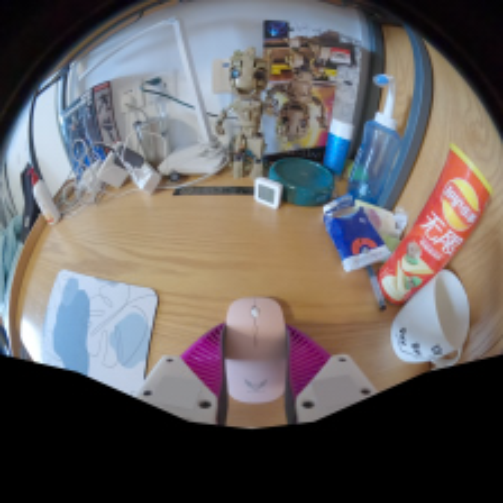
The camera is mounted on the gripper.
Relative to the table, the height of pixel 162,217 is 0 millimeters.
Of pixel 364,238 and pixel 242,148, pixel 242,148 is higher.
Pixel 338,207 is 24 millimeters above the table.
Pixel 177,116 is 111 millimeters above the table.
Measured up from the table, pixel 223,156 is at 26 millimeters.
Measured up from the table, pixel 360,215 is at 29 millimeters.
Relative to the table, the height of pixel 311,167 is 33 millimeters.
